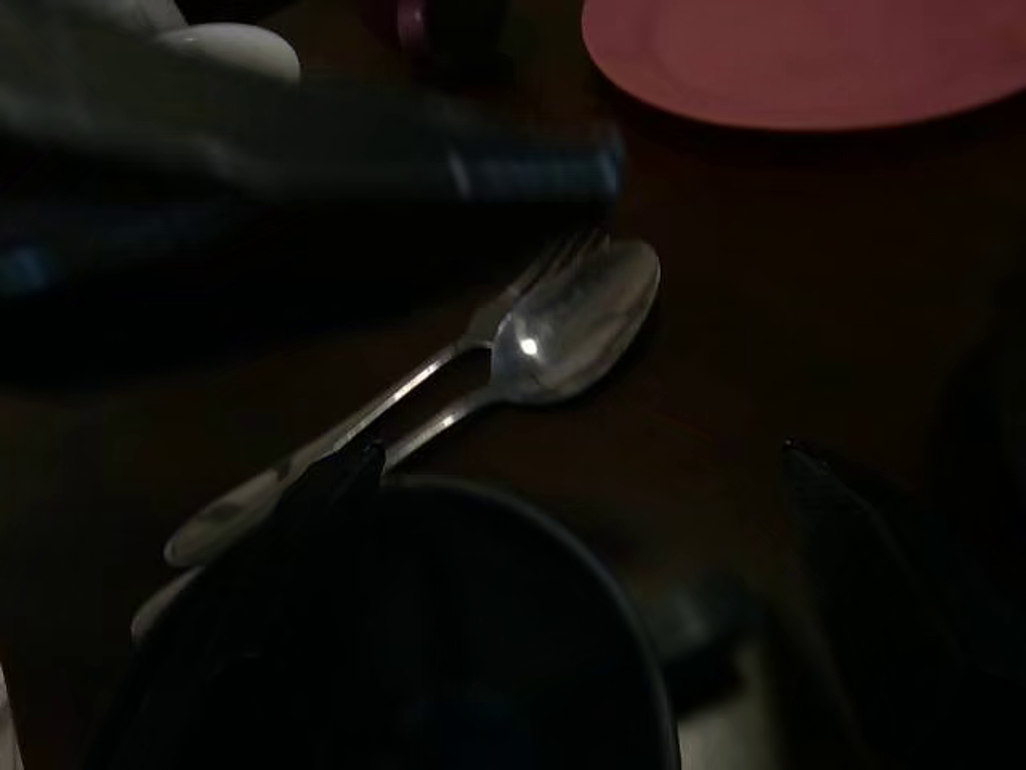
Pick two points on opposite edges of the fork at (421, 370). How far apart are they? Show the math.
True size ≈ 18.8 cm
Edges: (169, 562), (601, 235)
Apparent size = √((601 − 169)² + (562 − 235)²) = 542 px
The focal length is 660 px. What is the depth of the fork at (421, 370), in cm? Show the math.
Distance from the camera = focal length × true size ÷ apparent size = 660 × 18.8 ÷ 542 = 22.9 cm
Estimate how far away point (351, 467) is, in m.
0.092
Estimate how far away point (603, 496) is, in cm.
19.2
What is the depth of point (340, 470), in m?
0.090
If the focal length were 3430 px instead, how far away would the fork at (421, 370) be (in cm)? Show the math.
Distance from the camera = focal length × true size ÷ apparent size = 3430 × 18.8 ÷ 542 = 119.0 cm
